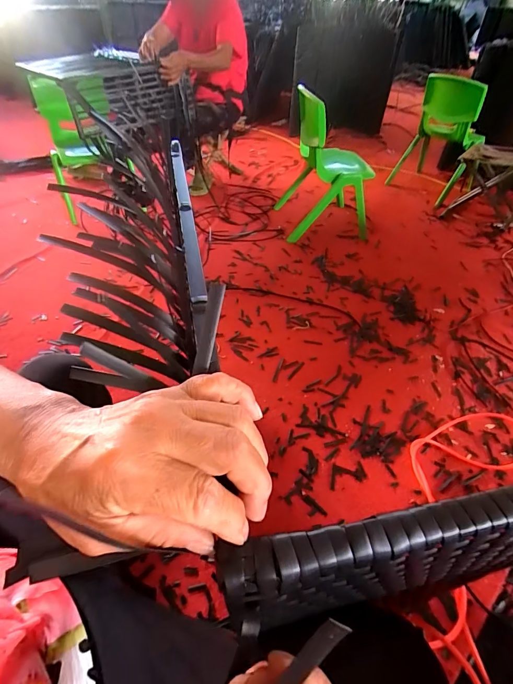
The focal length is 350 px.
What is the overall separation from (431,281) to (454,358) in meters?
0.42

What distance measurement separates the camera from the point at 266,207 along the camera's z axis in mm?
1821

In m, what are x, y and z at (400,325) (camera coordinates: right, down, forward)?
(0.507, -0.058, 1.244)

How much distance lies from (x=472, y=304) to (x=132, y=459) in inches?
59.11

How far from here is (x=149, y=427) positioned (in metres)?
0.15

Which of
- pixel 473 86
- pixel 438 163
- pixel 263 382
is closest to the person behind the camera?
pixel 263 382

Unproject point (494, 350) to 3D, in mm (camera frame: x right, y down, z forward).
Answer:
(790, 27, 1172)

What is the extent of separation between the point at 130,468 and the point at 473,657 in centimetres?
78.9

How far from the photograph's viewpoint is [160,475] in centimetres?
14.4

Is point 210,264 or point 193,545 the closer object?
point 193,545

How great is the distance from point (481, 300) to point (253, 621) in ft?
4.93

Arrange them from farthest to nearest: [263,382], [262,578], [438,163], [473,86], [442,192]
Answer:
1. [438,163]
2. [442,192]
3. [473,86]
4. [263,382]
5. [262,578]

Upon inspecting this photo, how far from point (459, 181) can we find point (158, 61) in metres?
1.72

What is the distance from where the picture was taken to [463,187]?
202.6cm

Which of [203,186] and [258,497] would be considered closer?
[258,497]

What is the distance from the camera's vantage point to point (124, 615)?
0.31 m

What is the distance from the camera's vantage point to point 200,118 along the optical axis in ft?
5.30

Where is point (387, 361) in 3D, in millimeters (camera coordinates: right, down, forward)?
(417, 62, 1119)

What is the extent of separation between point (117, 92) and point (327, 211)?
1.07 meters

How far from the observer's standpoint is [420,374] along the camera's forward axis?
1.09 m

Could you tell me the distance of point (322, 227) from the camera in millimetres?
1766

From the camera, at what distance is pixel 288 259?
151.3cm

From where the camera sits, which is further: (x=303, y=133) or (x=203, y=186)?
(x=203, y=186)
